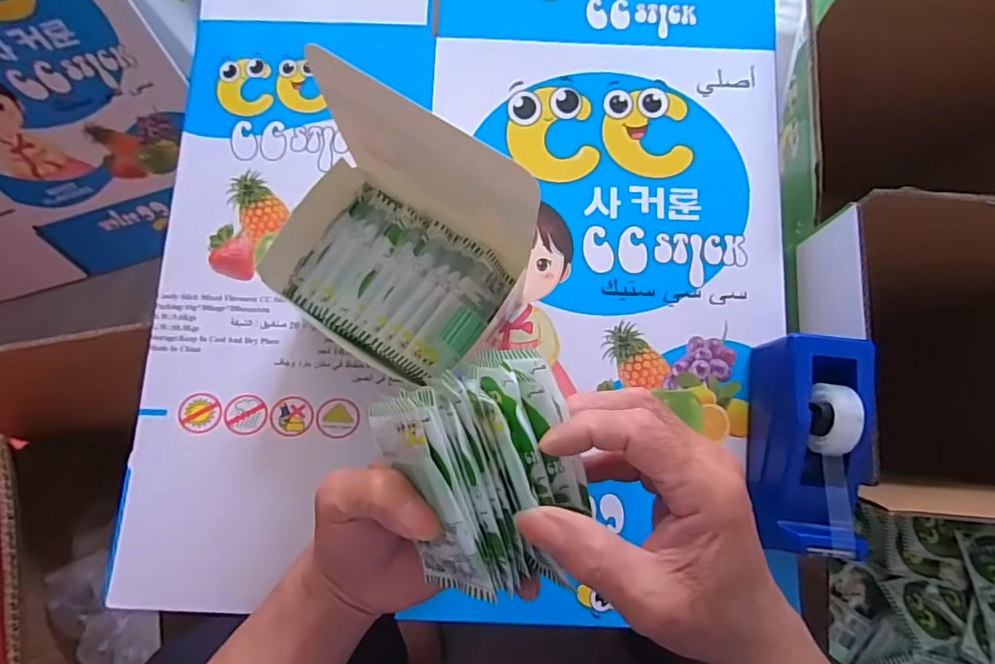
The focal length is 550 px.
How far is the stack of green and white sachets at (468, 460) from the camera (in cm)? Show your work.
Endpoints: (482, 353), (569, 588)
Actual span ≈ 11.9 cm
Apparent span = √((569 - 482)² + (588 - 353)²) = 251 px
Distance from the camera = focal length × actual span / apparent span = 550 × 11.9 / 251 = 26.1 cm
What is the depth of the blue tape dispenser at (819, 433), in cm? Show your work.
Endpoints: (813, 334), (809, 554)
Actual span ≈ 15.3 cm
Apparent span = √((813 - 809)² + (554 - 334)²) = 220 px
Distance from the camera = focal length × actual span / apparent span = 550 × 15.3 / 220 = 38.2 cm
